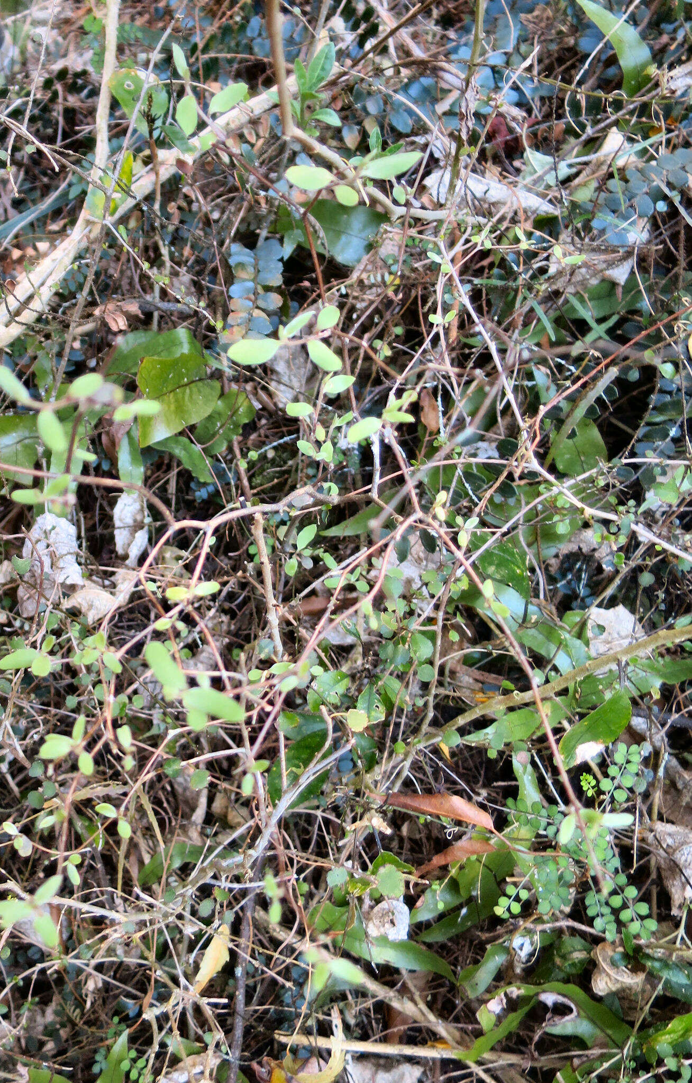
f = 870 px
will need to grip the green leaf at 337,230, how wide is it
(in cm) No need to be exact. 3 centimetres.
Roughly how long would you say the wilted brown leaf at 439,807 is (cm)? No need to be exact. 7 centimetres.
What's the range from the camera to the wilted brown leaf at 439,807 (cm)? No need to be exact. 51 centimetres.
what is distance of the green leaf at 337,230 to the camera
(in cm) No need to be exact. 56 centimetres.
